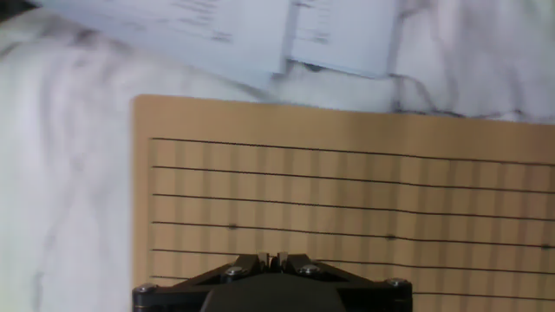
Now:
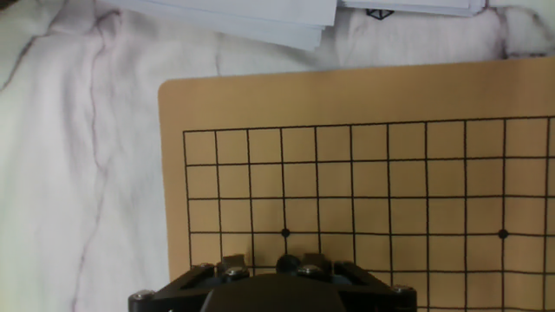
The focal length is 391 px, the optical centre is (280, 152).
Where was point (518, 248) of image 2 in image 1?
[397, 247]
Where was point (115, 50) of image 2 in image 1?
[95, 64]
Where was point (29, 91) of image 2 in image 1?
[8, 89]
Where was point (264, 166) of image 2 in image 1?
[218, 173]
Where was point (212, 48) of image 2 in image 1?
[182, 73]
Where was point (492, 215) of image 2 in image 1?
[383, 223]
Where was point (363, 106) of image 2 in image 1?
[299, 134]
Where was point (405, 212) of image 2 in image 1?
[322, 216]
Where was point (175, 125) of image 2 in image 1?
[146, 132]
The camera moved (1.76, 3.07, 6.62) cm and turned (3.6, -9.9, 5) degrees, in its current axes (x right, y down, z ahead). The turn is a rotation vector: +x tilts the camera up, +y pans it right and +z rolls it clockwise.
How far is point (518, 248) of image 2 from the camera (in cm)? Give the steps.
Match in image 1: (397, 247)
Lens distortion: small
Corrected for the turn = (397, 247) rotated by (-3.6, 9.9, -5) degrees = (488, 267)
Disparity in x = 488 − 518 = -30 px
Pixels from centre = 488 − 280 = 208 px
Depth = (focal length × move right − pixels from centre × move ahead) / disparity = (391 × 1.76 − 208 × 6.62) / (-30) = (688.16 − 1376.96) / (-30) = -688.8 / (-30) = 23.0 cm
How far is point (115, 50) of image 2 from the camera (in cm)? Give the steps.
Match in image 1: (95, 64)
Lens distortion: small
Corrected for the turn = (95, 64) rotated by (-3.6, 9.9, -5) degrees = (168, 107)
Disparity in y = 107 − 50 = 57 px
Pixels from centre = 107 − 152 = -45 px
Depth = (focal length × move down − pixels from centre × move ahead) / disparity = (391 × 3.07 − (-45) × 6.62) / 57 = (1200.37 − (-297.9)) / 57 = 1498.27 / 57 = 26.3 cm
